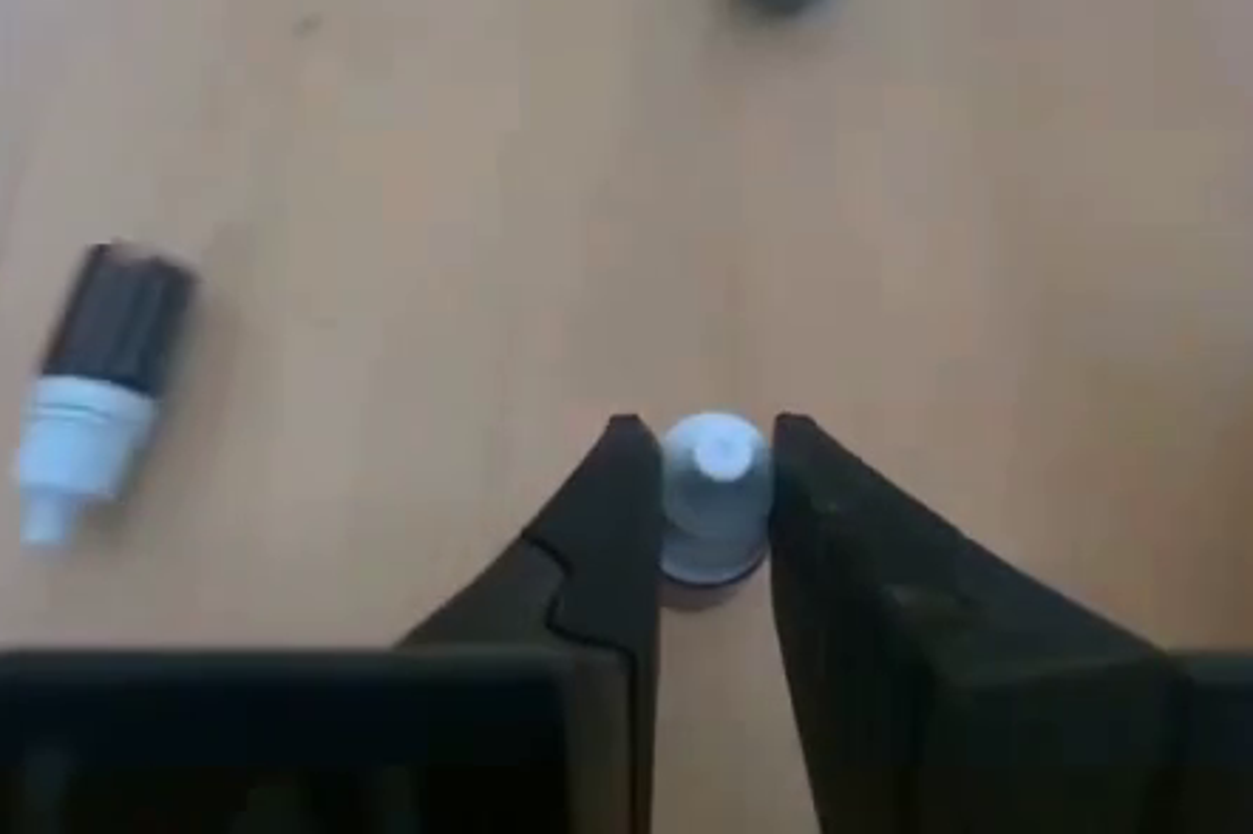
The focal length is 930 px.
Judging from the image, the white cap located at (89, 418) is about 2.6 centimeters long.
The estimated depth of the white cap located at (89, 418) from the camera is 14.2 centimeters.
